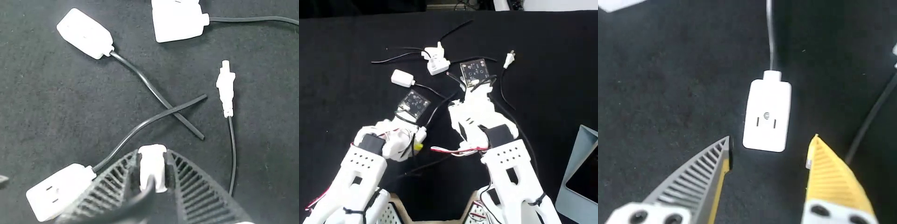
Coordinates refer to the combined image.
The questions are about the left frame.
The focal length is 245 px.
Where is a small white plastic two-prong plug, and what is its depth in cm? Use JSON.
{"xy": [152, 170], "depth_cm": 12.2}
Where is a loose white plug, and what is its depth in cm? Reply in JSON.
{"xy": [225, 86], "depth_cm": 22.6}
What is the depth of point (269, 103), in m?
0.233
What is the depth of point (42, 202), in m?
0.204
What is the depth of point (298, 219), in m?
0.204
